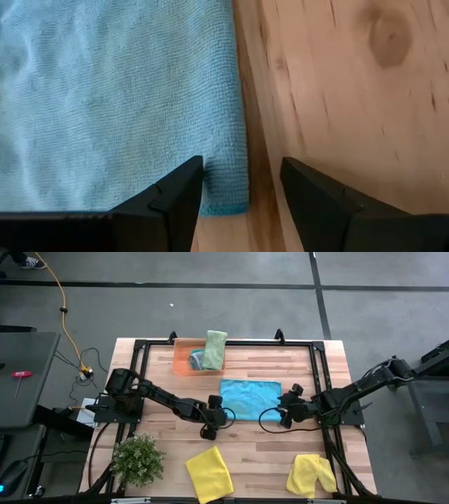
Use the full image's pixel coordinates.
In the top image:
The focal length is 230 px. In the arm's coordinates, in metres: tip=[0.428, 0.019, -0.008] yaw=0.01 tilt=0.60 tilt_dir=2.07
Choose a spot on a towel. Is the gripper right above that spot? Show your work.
Towel: pixel (106, 91)
Spot straight below the gripper: (247, 167)
Error right in the image ≈ -0.086 m
Error up in the image ≈ 0.046 m
Image right, in the arm's axes = (cos(yaw), sin(yaw)) = (cos(0.01), sin(0.01)) = (1.000, 0.010)
Image up, in the arm's axes = (-sin(yaw), cos(yaw)) = (-0.010, 1.000)
Move = error right × image right + error up × image up = -0.086 × (1.000, 0.010) + 0.046 × (-0.010, 1.000) = (-0.086, 0.045) m
Target = tip + move = (0.428, 0.019) + (-0.086, 0.045) = (0.342, 0.064) m
Length of the move = √((-0.086)² + 0.045²) = 0.097 m
Lined up (within 0.02 m)? 0.097 ≥ 0.02, so no
